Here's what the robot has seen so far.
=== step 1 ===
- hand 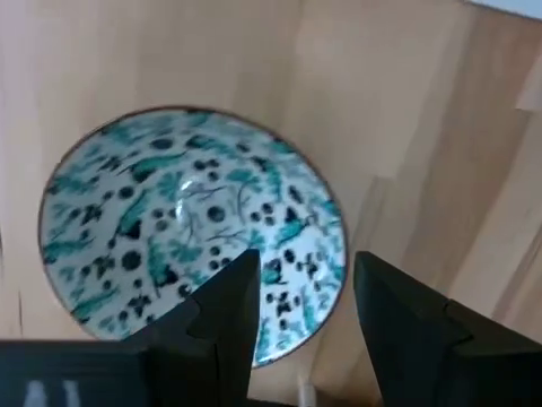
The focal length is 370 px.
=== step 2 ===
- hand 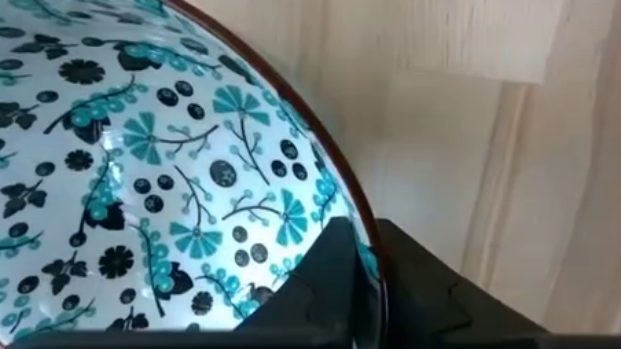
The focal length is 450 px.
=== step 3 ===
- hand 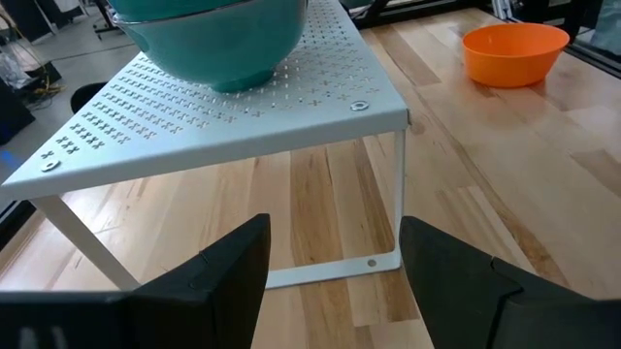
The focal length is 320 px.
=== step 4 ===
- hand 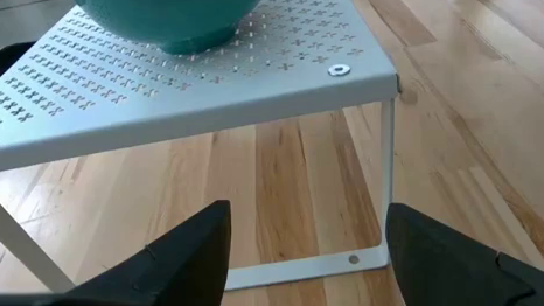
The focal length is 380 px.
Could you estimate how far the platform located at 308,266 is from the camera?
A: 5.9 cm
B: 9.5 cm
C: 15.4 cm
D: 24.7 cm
D
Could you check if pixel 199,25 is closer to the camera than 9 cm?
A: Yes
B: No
B
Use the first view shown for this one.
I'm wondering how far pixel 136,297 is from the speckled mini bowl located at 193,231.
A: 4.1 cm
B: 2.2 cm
A
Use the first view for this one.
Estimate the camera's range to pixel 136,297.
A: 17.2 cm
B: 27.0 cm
A
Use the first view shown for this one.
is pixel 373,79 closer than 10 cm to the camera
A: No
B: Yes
A
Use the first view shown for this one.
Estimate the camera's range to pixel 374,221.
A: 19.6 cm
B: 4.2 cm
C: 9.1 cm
A
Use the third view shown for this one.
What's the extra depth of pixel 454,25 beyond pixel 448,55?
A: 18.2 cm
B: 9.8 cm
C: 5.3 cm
B
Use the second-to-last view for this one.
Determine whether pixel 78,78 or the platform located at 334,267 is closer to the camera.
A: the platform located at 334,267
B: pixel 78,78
A
